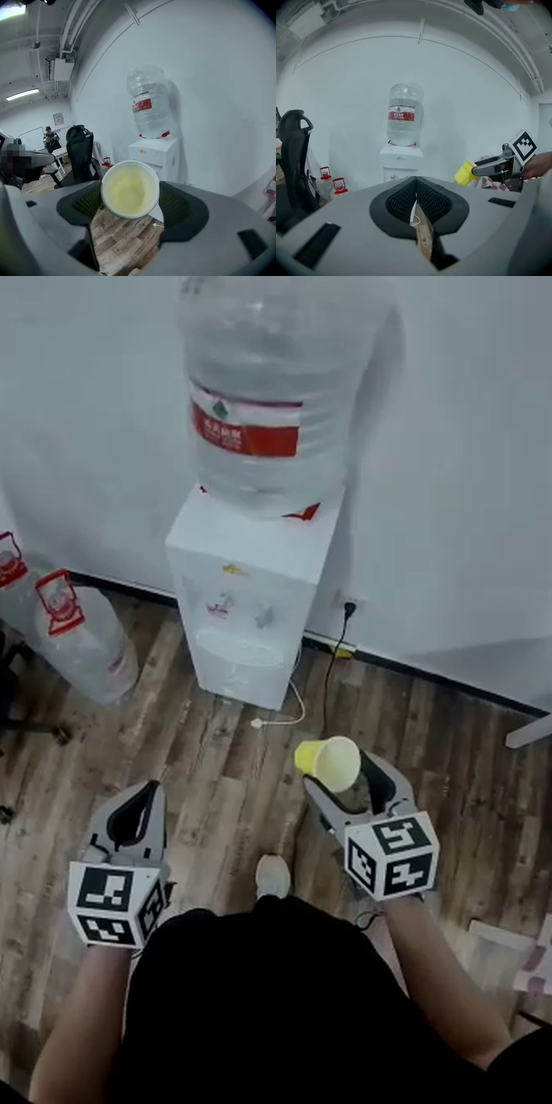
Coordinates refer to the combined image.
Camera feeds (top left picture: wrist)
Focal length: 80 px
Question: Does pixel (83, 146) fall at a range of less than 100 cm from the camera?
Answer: yes

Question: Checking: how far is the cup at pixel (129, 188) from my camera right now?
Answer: 9.0 cm

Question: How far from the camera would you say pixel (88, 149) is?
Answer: 86.8 cm

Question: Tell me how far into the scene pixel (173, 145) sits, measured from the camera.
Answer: 46.6 cm

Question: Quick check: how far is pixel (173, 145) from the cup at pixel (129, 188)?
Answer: 43.7 cm

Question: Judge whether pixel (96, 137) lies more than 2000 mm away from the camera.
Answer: no

